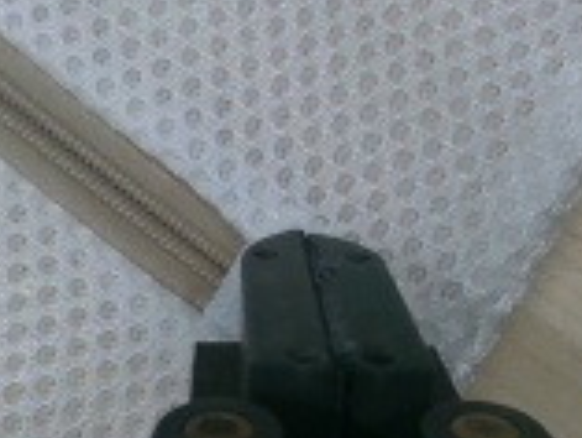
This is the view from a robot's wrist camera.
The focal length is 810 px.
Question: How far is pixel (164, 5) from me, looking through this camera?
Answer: 0.121 metres.

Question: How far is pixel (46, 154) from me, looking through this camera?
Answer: 0.120 metres.

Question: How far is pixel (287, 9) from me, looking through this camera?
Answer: 0.115 metres.

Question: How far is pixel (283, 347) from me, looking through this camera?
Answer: 0.072 metres.

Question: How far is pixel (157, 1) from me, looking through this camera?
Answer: 0.121 metres.

